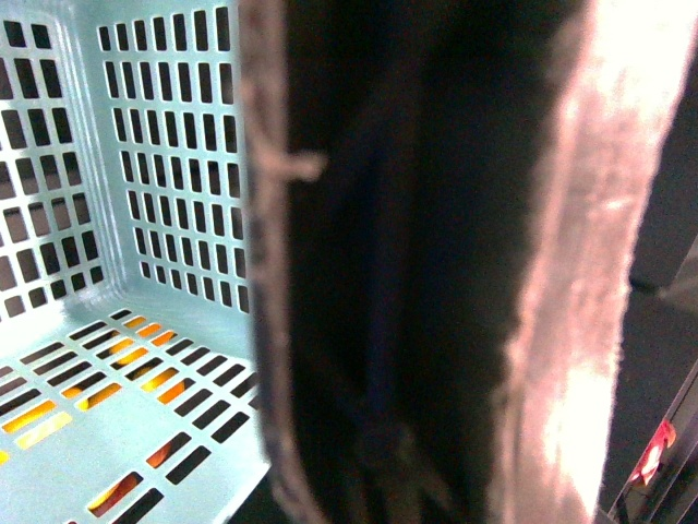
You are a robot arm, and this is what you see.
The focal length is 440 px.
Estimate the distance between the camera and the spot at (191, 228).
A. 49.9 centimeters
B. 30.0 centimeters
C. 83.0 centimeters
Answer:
B
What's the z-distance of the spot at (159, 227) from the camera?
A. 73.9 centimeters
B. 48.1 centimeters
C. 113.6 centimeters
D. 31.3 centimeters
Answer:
D
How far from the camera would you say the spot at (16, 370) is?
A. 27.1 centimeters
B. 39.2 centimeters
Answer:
A
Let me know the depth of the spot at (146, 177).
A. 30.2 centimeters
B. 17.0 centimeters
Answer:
A
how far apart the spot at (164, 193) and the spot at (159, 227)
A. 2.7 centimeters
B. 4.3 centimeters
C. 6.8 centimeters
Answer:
A
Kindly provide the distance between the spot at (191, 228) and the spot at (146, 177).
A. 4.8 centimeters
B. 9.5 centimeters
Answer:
A
